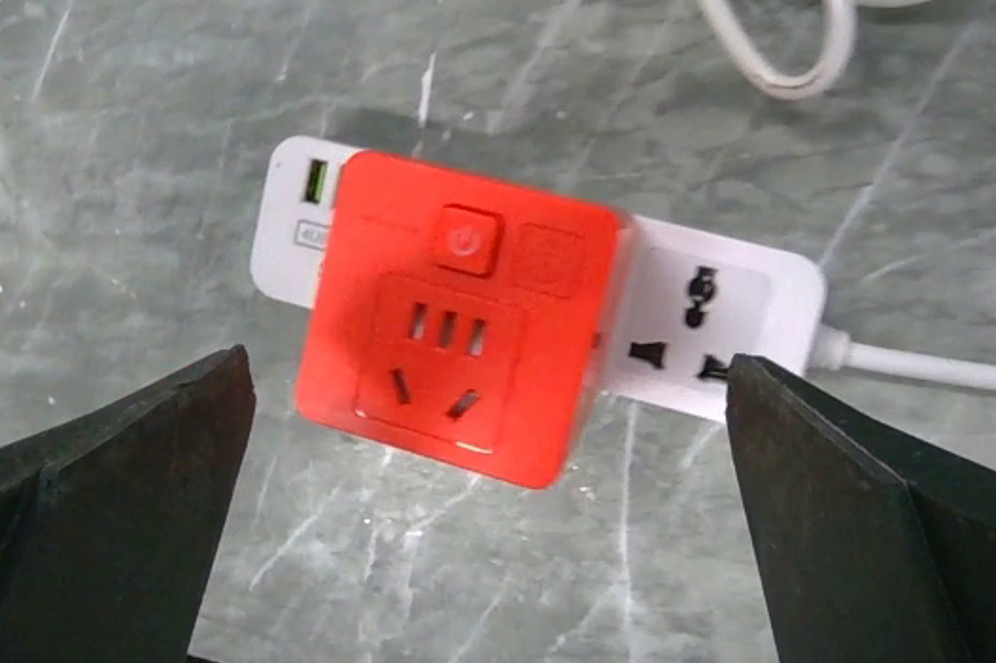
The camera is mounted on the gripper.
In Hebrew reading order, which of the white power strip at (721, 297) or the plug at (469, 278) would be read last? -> the plug
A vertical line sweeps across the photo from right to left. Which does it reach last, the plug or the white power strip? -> the plug
